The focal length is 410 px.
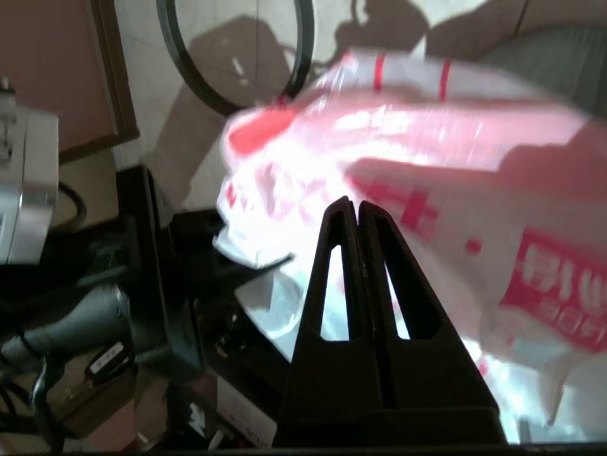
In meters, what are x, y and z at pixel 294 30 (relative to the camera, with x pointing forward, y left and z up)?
(0.491, 0.011, 0.236)

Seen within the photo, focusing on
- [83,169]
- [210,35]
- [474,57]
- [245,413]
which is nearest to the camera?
[474,57]

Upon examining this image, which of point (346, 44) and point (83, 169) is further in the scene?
point (83, 169)

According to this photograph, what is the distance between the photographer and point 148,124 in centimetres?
78.8

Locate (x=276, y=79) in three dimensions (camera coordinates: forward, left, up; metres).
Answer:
(0.539, 0.035, 0.194)

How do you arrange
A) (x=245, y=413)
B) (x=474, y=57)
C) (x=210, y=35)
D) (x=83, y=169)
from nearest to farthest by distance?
(x=474, y=57) < (x=245, y=413) < (x=210, y=35) < (x=83, y=169)

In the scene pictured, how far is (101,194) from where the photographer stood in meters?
0.89

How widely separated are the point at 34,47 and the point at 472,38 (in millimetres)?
630

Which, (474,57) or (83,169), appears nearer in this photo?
(474,57)

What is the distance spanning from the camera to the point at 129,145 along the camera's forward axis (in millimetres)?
860

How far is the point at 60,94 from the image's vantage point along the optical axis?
700mm

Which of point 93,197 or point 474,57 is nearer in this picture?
point 474,57

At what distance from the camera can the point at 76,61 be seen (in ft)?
2.27

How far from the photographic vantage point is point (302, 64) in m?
0.49

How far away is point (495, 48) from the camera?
0.36 metres

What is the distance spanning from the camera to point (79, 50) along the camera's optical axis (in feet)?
2.26

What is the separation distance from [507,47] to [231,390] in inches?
17.83

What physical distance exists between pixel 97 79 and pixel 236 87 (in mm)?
303

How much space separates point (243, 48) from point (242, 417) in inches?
18.67

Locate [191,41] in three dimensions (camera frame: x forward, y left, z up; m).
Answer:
(0.629, 0.169, 0.283)

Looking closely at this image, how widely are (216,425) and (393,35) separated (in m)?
0.51

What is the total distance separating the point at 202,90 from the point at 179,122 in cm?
10.2

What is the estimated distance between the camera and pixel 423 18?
1.280 ft
